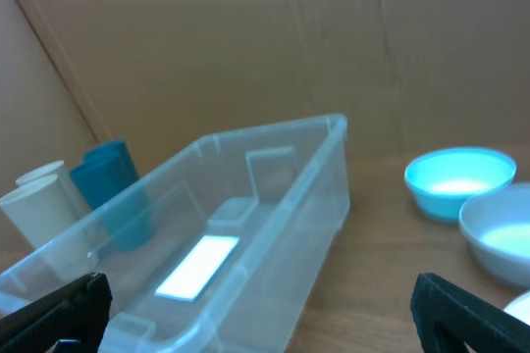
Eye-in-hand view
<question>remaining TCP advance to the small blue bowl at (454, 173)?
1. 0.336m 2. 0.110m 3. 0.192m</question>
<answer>1</answer>
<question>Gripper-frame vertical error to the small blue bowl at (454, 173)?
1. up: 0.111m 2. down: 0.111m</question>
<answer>2</answer>
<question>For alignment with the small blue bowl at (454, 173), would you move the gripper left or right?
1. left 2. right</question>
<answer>2</answer>
